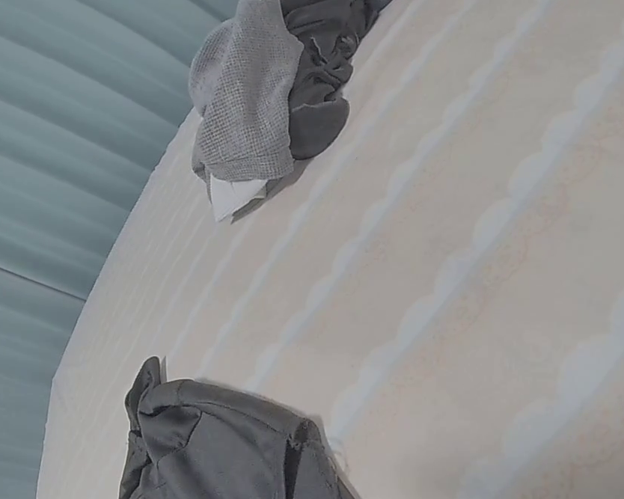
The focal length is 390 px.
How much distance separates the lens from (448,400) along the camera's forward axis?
0.146 m

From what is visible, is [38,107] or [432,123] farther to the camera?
[38,107]

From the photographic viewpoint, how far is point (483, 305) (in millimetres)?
158

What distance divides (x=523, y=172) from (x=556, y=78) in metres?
0.065

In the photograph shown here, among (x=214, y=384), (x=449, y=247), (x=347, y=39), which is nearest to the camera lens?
(x=449, y=247)

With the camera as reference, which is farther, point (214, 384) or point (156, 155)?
point (156, 155)

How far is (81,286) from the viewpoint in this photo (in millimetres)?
1480

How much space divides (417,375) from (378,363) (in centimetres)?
2.5

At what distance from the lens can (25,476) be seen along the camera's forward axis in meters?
1.651

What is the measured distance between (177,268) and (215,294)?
16.3 cm

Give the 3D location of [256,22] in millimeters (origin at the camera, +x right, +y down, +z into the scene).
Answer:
(-48, -207, 343)

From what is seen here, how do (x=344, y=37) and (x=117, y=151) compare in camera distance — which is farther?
(x=117, y=151)

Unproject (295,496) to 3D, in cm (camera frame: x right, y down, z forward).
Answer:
(-0.9, 12.6, 17.3)

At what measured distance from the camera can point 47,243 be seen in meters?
1.373

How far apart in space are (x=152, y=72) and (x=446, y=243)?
1.463 meters

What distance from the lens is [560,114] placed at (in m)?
0.176

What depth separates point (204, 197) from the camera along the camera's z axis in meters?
0.567

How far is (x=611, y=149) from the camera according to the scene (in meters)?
0.147

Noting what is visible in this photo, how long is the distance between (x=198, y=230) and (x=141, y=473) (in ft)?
1.006

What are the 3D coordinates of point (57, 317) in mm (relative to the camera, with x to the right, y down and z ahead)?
(-1094, 232, 1477)

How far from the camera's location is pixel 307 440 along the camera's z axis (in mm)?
185

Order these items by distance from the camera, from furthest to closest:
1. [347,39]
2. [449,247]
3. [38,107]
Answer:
[38,107] → [347,39] → [449,247]

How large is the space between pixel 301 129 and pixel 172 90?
126.3 centimetres
